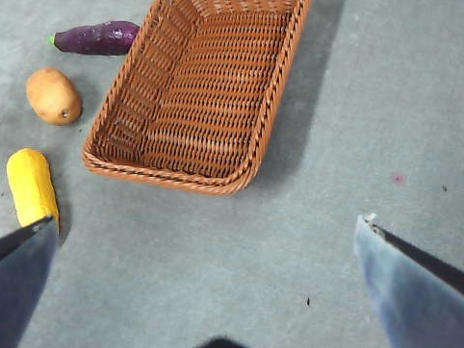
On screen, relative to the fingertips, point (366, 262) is lower.
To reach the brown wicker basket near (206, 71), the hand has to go left.
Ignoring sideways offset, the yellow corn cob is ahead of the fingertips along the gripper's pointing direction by 31.7 centimetres.
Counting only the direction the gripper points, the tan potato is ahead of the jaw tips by 39.3 centimetres.
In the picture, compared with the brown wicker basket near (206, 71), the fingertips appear lower.
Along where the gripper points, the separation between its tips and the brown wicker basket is 39.3 centimetres.
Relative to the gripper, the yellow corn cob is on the left.
